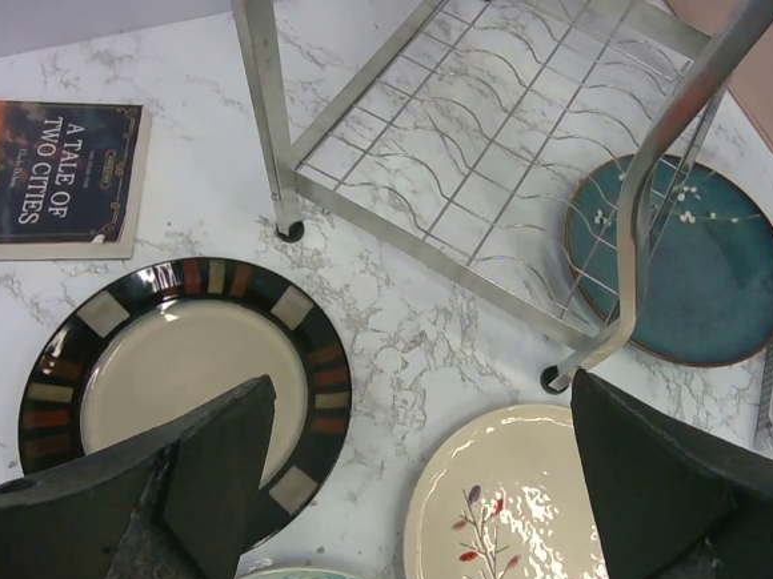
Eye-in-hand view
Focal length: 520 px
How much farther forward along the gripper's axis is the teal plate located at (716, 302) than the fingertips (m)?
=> 0.232 m
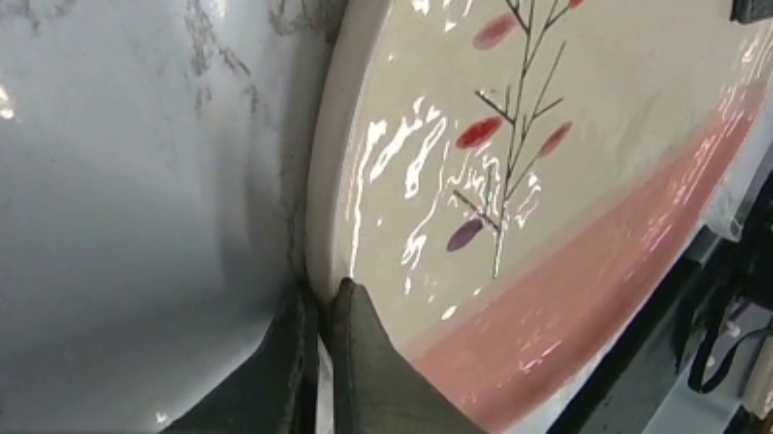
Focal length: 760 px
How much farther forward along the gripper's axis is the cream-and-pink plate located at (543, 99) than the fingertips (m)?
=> 0.050 m
